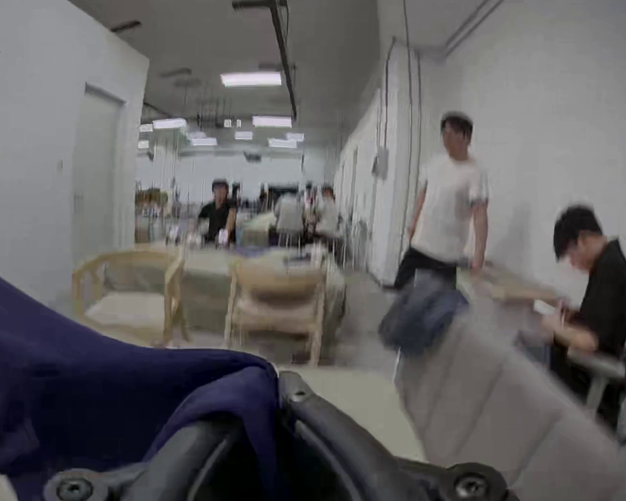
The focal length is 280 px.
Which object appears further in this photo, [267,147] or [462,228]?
[267,147]

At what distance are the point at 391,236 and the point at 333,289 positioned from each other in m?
2.00

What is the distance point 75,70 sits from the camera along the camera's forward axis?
1.72 meters

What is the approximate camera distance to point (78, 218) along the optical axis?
2336 millimetres

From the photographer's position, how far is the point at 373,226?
14.613 ft

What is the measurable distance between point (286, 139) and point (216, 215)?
4424 mm

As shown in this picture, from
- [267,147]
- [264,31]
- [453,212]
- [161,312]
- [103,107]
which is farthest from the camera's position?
[267,147]

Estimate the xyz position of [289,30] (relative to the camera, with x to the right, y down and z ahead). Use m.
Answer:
(-0.334, -4.822, 4.831)

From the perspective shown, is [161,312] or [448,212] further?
[448,212]

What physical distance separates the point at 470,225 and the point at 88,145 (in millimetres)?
3784

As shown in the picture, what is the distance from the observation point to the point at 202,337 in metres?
1.95

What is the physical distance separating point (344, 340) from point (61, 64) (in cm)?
384.4

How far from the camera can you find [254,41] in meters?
5.34

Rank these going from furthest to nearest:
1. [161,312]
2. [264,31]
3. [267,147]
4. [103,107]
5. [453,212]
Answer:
[267,147] → [264,31] → [103,107] → [453,212] → [161,312]

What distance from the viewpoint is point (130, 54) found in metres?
2.51

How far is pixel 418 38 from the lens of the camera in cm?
303.0

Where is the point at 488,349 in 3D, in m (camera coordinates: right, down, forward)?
(0.345, 0.186, 0.453)

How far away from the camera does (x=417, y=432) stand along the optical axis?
627mm

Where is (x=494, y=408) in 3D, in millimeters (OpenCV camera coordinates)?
(333, 273, 378)

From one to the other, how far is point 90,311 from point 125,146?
289.1 centimetres

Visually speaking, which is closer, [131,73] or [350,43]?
[131,73]

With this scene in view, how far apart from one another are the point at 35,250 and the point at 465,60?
499.9 centimetres

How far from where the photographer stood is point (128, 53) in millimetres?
2465
